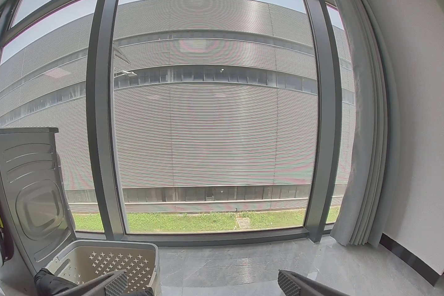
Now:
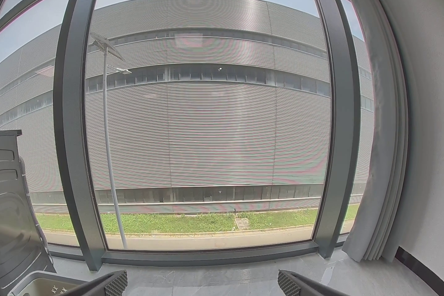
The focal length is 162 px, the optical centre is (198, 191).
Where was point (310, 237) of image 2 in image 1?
[301, 224]
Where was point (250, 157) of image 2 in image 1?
[248, 154]
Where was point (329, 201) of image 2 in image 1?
[316, 193]
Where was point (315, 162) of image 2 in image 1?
[304, 160]
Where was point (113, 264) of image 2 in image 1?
hidden
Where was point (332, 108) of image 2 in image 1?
[319, 114]
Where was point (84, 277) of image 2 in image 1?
hidden
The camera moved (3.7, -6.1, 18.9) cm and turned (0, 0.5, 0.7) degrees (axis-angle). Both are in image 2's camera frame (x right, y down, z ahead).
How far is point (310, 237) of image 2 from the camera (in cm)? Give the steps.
In image 1: (301, 224)
Lens distortion: too large to triangulate
Depth by eye ≈ 99.0 cm
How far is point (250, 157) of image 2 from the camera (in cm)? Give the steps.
In image 1: (248, 154)
Lens distortion: small
Corrected for the turn = (248, 154) rotated by (0, -0.5, -0.7) degrees = (246, 153)
Parallax in x = 246 − 250 = -4 px, too small to triangulate
Depth by eye ≈ 80.8 cm
